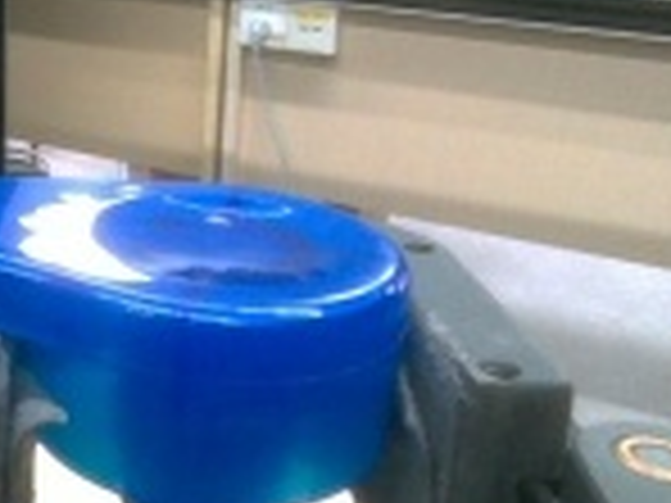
Question: Could you estimate how far point [568, 43] is from the camera? A rough figure will do. Reply in plain English.
Answer: The camera is 1.5 m from point [568, 43].

Question: Which of these two is further from the camera: point [251, 74], point [61, 401]? Reply in plain English.
Answer: That's point [251, 74].

Question: What's the distance to point [15, 124] from the camera position? A rough figure will do. Reply in plain English.
Answer: Approximately 1.9 m.

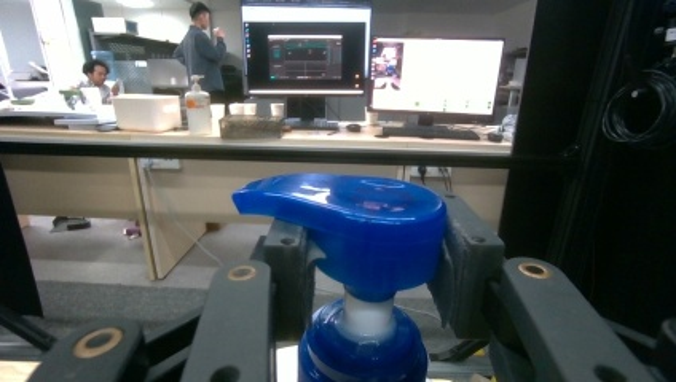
Question: Could you estimate how far point [455, 134] is from the camera? A rough figure will do. Reply in plain English.
Answer: The camera is 1.6 m from point [455, 134].

Question: Which of these two is further from the camera: point [48, 31], point [334, 249]? Reply in plain English.
Answer: That's point [48, 31].

Question: What's the distance to point [562, 137] from the camera position? A rough figure will do. Reply in plain English.
Answer: Approximately 1.0 m.

